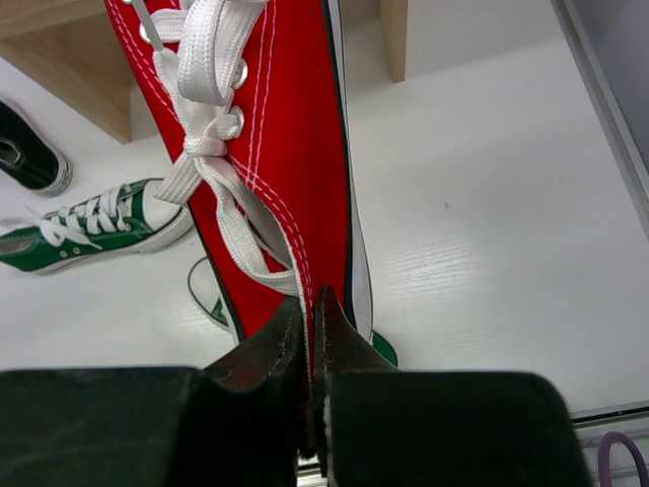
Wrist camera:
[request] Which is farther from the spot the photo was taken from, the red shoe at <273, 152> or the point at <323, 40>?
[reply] The point at <323, 40>, I'd say.
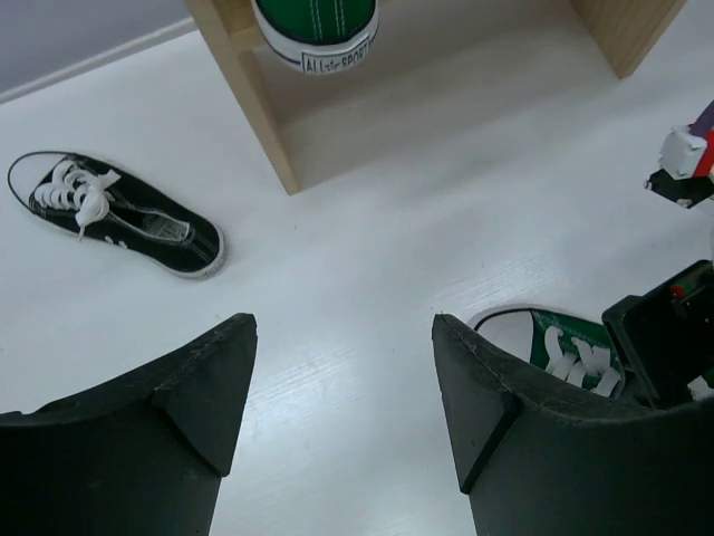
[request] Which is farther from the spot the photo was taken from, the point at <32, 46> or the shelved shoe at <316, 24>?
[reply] The point at <32, 46>, I'd say.
